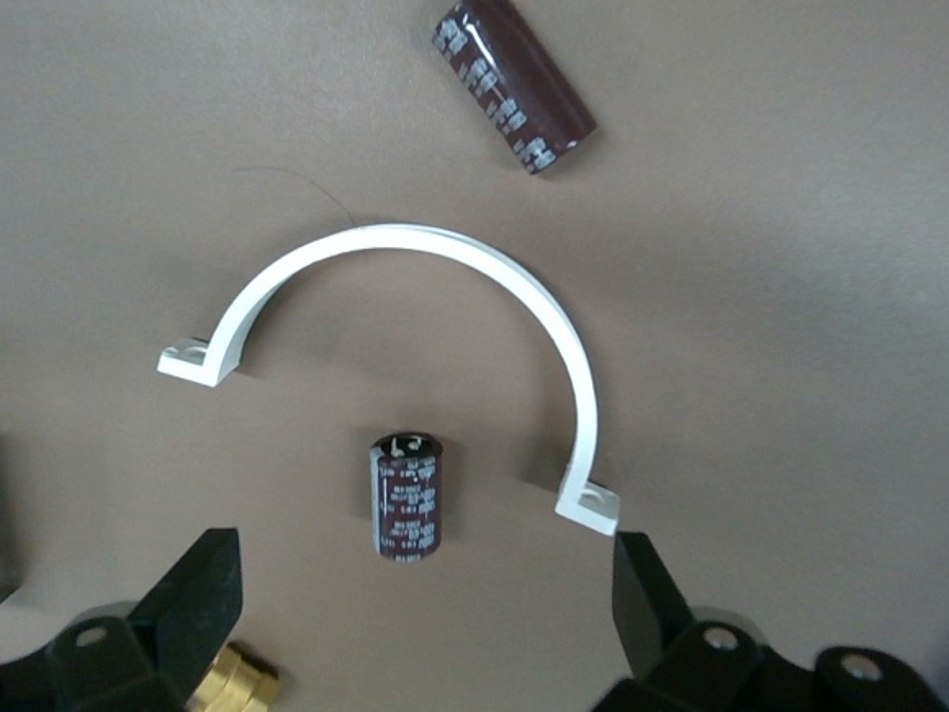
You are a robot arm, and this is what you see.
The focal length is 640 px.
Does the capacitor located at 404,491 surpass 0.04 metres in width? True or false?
False.
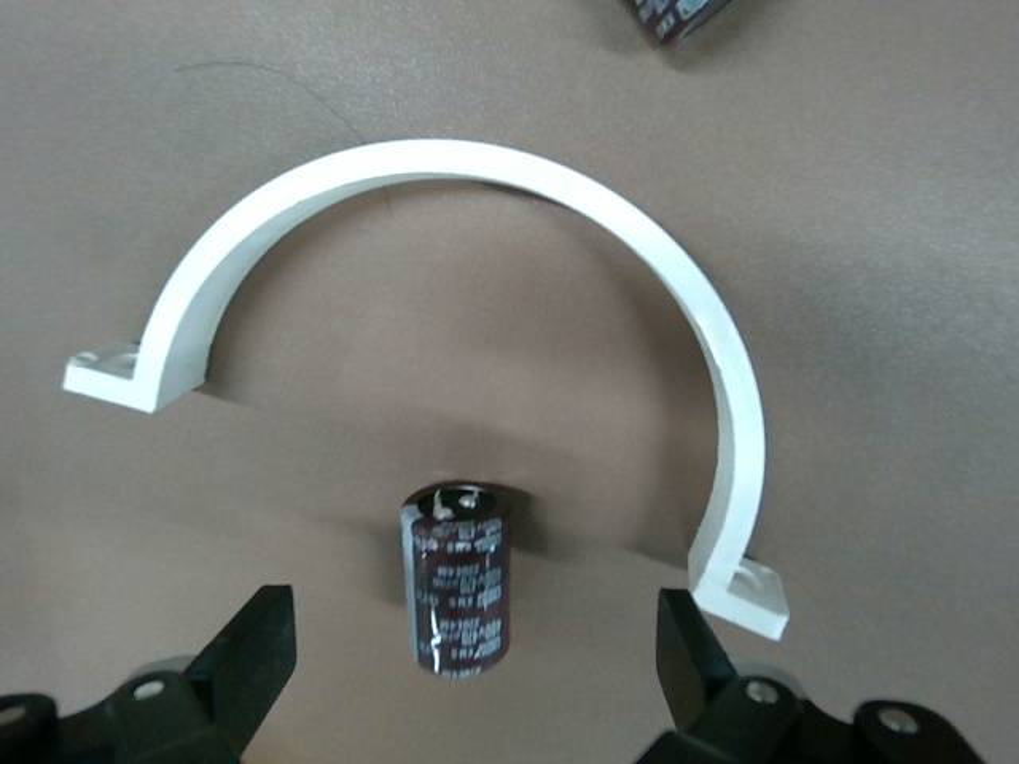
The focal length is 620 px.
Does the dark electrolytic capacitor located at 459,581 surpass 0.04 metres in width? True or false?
False.
